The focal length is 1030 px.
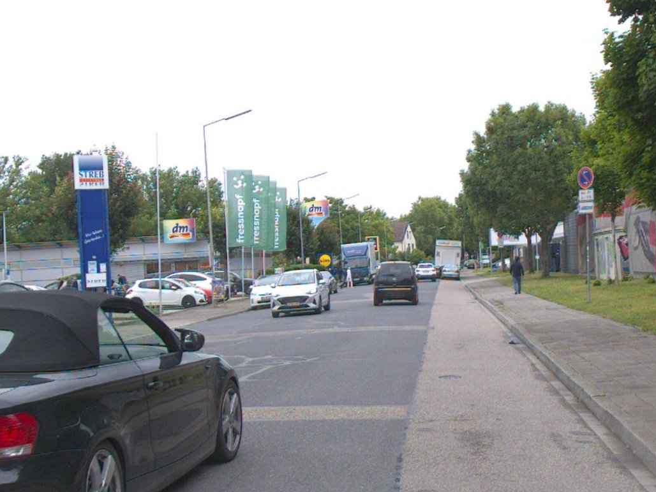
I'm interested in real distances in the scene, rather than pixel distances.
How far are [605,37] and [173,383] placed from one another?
14.2 metres

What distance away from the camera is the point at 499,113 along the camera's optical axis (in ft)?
210

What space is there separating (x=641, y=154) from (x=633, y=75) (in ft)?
5.27

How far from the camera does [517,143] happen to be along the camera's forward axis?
60368 mm

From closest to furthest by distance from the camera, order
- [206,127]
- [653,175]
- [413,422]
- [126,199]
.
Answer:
[413,422] < [653,175] < [126,199] < [206,127]

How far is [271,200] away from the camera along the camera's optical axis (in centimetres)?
6329

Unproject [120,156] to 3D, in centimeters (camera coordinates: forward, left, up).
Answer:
(4076, 805, 333)

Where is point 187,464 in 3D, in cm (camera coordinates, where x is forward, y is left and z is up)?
(687, 92, -138)

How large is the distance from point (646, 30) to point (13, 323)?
660 inches

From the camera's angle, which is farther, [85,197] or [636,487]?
[85,197]

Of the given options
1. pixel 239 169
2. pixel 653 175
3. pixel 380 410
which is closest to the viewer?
pixel 380 410

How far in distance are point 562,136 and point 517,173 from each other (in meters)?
3.43

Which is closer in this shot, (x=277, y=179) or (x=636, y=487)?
(x=636, y=487)

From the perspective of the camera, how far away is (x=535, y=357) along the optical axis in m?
17.0

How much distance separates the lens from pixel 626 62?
1882 cm

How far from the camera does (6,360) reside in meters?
5.10

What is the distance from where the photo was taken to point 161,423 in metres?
6.34

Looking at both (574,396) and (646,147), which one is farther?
(646,147)

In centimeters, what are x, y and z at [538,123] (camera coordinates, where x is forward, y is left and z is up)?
(6104, -1255, 700)

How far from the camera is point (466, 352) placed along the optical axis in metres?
17.9

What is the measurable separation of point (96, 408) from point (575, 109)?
200 feet

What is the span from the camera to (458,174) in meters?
65.2

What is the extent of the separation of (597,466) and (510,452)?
76 cm
